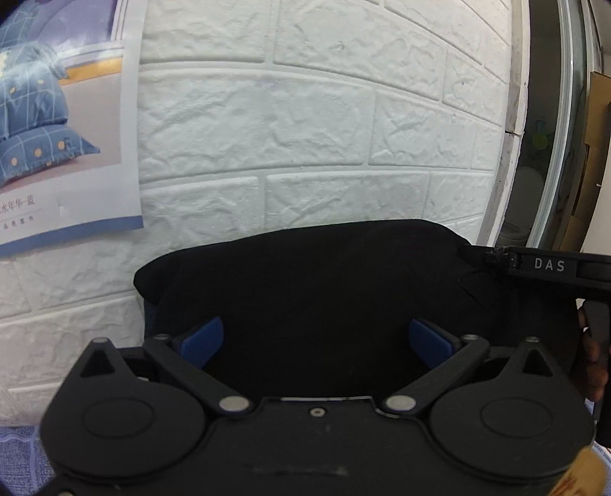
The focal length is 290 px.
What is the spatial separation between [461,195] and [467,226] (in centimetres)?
7.0

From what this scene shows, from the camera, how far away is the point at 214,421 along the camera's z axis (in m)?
0.052

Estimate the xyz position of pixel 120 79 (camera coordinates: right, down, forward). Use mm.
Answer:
(-127, -113, 138)

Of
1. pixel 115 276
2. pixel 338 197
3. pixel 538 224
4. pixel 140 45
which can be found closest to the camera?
pixel 140 45

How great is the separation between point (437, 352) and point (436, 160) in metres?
0.285

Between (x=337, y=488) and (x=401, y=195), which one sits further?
(x=401, y=195)

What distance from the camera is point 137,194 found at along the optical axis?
0.183m

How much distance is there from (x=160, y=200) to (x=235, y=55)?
121 millimetres

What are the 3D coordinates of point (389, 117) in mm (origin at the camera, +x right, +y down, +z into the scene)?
(80, -129, 261)

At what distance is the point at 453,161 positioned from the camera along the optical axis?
1.118 feet

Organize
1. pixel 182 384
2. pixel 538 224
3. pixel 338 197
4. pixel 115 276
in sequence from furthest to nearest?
pixel 538 224 > pixel 338 197 > pixel 115 276 > pixel 182 384

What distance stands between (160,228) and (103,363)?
0.150 meters

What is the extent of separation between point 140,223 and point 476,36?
1.445ft

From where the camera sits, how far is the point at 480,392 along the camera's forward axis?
56 millimetres

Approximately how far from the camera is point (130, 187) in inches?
6.99

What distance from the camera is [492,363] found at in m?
0.076

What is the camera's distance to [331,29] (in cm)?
19.0

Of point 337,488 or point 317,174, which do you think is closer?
point 337,488

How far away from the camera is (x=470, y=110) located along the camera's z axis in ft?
1.030

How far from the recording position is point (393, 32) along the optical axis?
0.699 feet

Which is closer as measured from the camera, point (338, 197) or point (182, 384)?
point (182, 384)

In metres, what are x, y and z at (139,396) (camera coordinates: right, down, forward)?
(-0.041, 0.036, 0.054)
